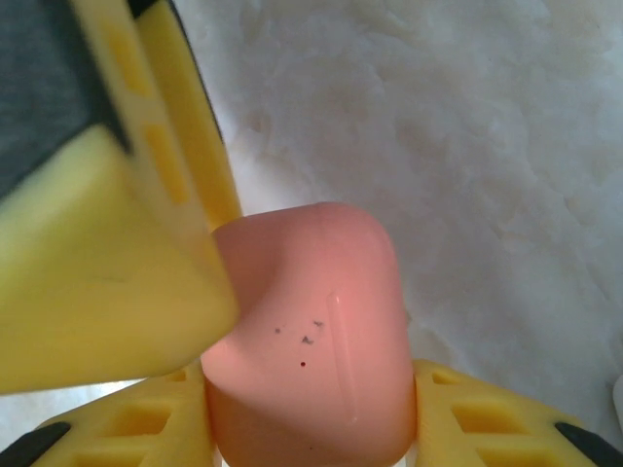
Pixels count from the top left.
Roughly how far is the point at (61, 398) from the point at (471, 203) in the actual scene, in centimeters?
Roughly 23.2 centimeters
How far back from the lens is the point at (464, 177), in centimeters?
Roughly 21.1 centimeters
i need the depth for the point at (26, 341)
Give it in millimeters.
Roughly 44 millimeters
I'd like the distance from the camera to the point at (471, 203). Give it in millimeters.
Roughly 208 millimeters
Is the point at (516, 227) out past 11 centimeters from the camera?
Yes
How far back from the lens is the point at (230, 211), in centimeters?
Roughly 10.3 centimeters
